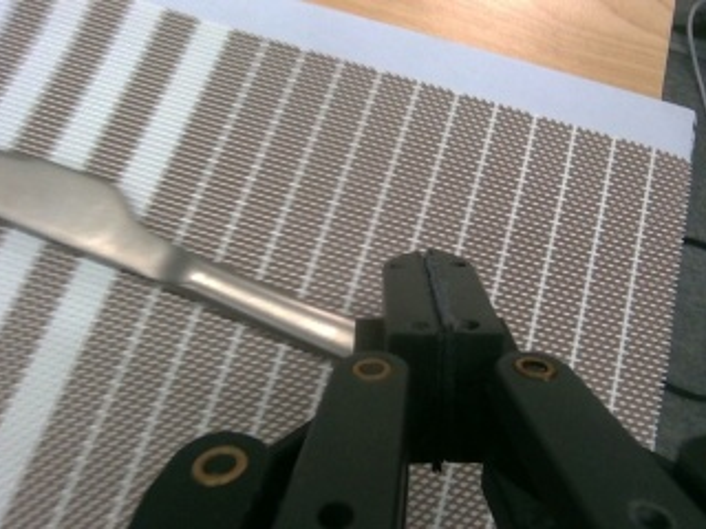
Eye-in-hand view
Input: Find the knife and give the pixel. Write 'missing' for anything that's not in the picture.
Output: (78, 214)
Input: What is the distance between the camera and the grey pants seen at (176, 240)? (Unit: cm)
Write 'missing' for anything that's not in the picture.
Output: missing
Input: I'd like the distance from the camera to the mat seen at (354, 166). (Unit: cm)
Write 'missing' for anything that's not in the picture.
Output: 14.4
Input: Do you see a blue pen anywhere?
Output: No
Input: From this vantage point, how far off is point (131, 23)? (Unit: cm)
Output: 15.6
